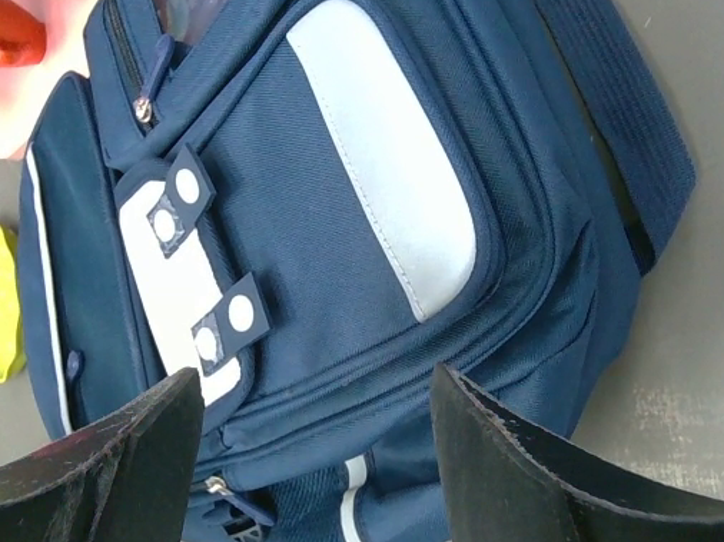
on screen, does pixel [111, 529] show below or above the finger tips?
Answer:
Below
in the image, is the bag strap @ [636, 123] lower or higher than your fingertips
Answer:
Higher
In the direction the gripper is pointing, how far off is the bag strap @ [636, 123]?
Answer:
~4.5 in
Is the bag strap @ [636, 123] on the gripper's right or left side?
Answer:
Right
